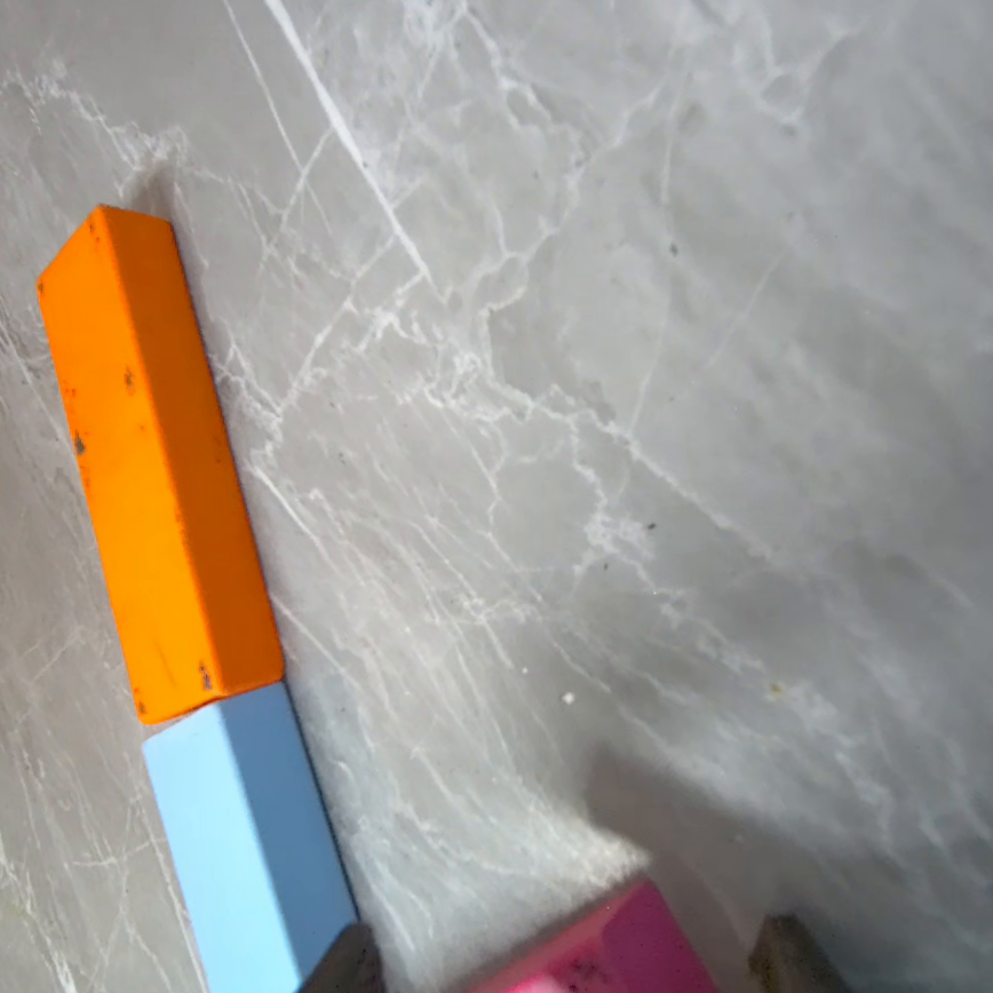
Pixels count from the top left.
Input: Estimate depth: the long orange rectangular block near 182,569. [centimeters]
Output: 13.8 cm
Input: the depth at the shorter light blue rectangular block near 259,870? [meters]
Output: 0.132 m
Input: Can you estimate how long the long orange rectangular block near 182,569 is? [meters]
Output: 0.088 m
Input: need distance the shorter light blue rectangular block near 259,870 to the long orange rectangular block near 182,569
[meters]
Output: 0.051 m
